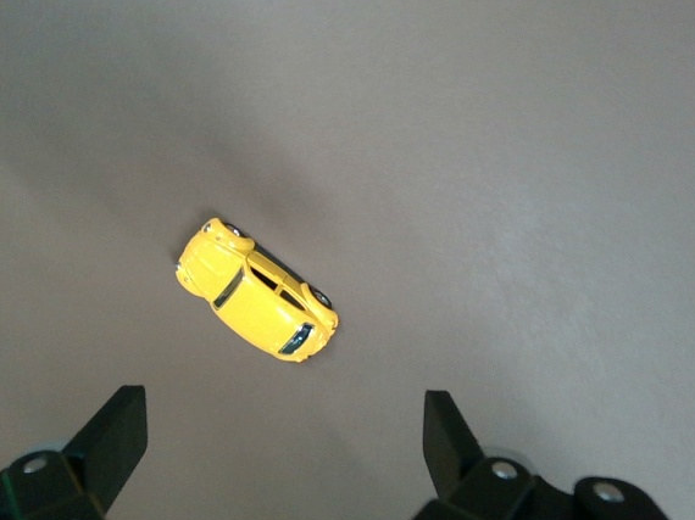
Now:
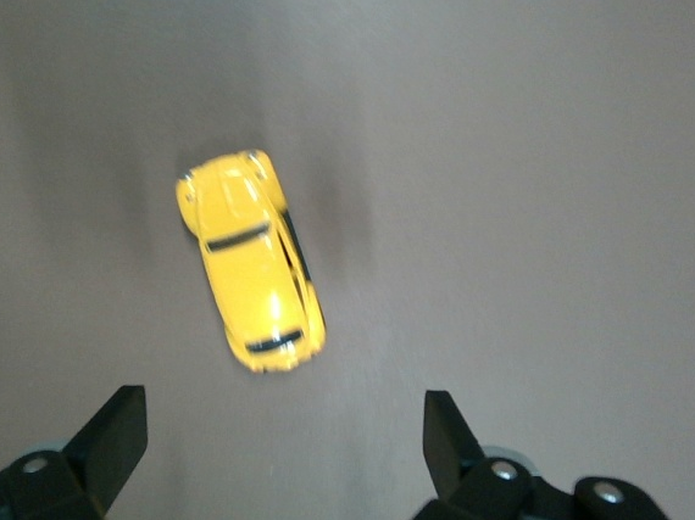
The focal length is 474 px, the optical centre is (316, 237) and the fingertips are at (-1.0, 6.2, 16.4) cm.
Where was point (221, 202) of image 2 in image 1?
[206, 272]
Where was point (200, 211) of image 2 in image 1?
[197, 284]
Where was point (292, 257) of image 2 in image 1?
[272, 277]
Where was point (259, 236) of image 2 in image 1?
[241, 279]
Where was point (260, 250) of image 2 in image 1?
[246, 288]
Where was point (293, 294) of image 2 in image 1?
[286, 305]
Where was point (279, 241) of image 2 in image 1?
[256, 275]
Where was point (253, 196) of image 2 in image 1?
[225, 253]
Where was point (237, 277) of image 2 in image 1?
[240, 313]
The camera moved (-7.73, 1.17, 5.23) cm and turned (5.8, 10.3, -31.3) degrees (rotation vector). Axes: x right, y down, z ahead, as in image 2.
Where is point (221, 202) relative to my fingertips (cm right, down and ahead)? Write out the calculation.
Match in image 1: (206, 272)
Lens distortion: small
Without the rotation = (206, 272) rotated by (-5.8, -10.3, 31.3) degrees = (99, 231)
Shift in x = 99 − 221 = -122 px
Pixels from centre = 99 − 316 = -217 px
Depth = (focal length × move right − pixels from centre × move ahead) / shift = (474 × (-7.73) − (-217) × 5.23) / (-122) = (-3664.02 − (-1134.91)) / (-122) = -2529.11 / (-122) = 20.7 cm
Right of the camera = (x − centre x) × depth / focal length = (221 − 316) × 20.7 / 474 = -4.1 cm
Down from the camera = (y − centre y) × depth / focal length = (202 − 237) × 20.7 / 474 = -1.5 cm
From the fingertips = (right, down, depth) − fingertips = (-4.1, -1.5, 20.7) − (-1.0, 6.2, 16.4) = (-3.1, -7.7, 4.3) cm
Between the fingers? no
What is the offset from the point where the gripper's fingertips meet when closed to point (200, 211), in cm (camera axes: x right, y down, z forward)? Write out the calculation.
Match in image 1: (197, 284)
Lens distortion: small
Without the rotation = (197, 284) rotated by (-5.8, -10.3, 31.3) degrees = (83, 237)
Shift in x = 83 − 200 = -117 px
Pixels from centre = 83 − 316 = -233 px
Depth = (focal length × move right − pixels from centre × move ahead) / shift = (474 × (-7.73) − (-233) × 5.23) / (-117) = (-3664.02 − (-1218.59)) / (-117) = -2445.43 / (-117) = 20.9 cm
Right of the camera = (x − centre x) × depth / focal length = (200 − 316) × 20.9 / 474 = -5.1 cm
Down from the camera = (y − centre y) × depth / focal length = (211 − 237) × 20.9 / 474 = -1.1 cm
From the fingertips = (right, down, depth) − fingertips = (-5.1, -1.1, 20.9) − (-1.0, 6.2, 16.4) = (-4.1, -7.3, 4.5) cm
Between the fingers? no
